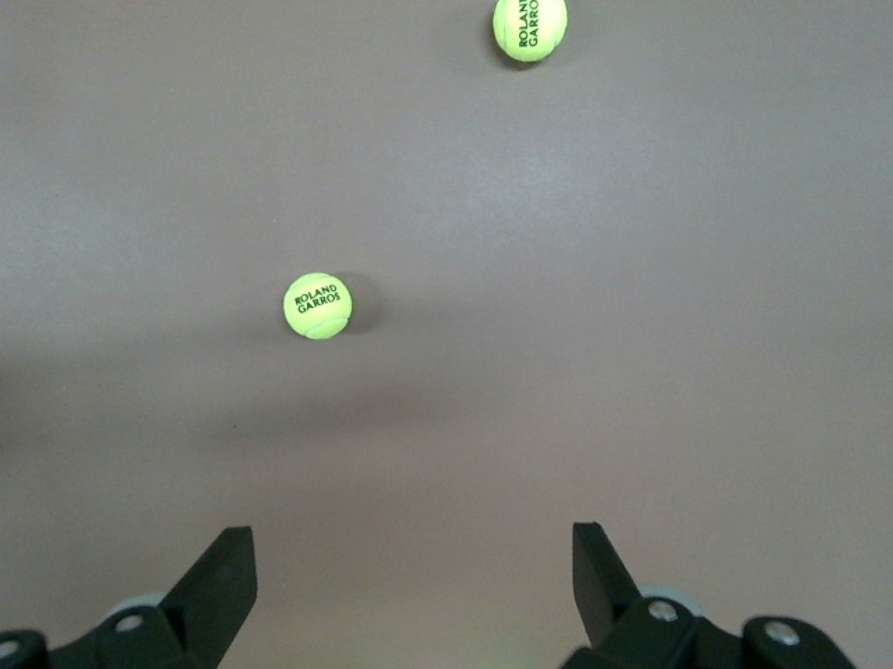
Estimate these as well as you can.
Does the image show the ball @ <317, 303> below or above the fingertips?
above
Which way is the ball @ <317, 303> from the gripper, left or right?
left
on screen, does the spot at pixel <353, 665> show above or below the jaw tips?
below
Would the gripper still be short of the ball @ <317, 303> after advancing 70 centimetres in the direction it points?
no
